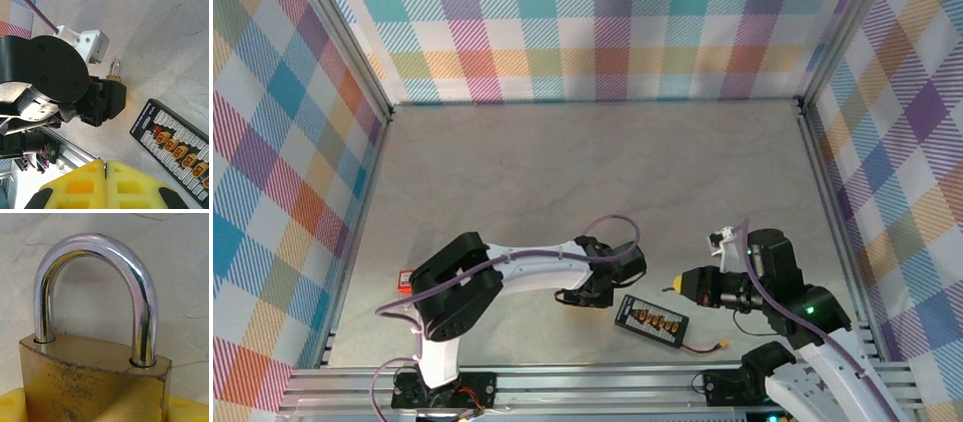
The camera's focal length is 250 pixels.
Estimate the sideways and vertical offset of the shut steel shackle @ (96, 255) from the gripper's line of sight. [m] right 0.000 metres / up 0.057 metres
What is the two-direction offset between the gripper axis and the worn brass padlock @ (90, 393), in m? left 0.002 metres / up 0.021 metres
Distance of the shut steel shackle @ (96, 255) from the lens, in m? 0.065 metres
